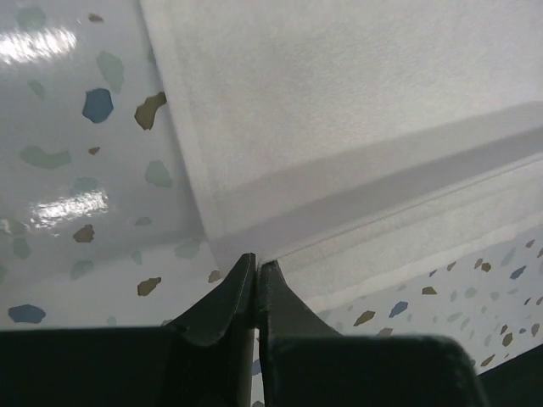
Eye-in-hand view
Question: I'd like to know the distance between the spot at pixel x=127, y=202 and the spot at pixel x=110, y=49. I need it in mm.
Answer: It comes to 70 mm.

Question: Which is further off, the spot at pixel x=177, y=300 or the spot at pixel x=492, y=244?
Answer: The spot at pixel x=492, y=244 is further.

Question: How far off is the spot at pixel x=177, y=300 from the spot at pixel x=492, y=244 (mm)?
Answer: Approximately 254 mm.

Question: what depth is the spot at pixel x=330, y=387 at
I need it in mm.
Answer: 30 mm, roughly.

Question: Where along the depth axis is the spot at pixel x=127, y=202, counting from the camera (mm)?
Answer: The depth is 166 mm.

Question: Not the pixel distance, the real one: how far is the spot at pixel x=281, y=90 from the spot at pixel x=123, y=239 (mm)?
Answer: About 113 mm.

Question: What's the camera depth reading for the spot at pixel x=281, y=90 (mm)?
Answer: Somewhere near 172 mm.

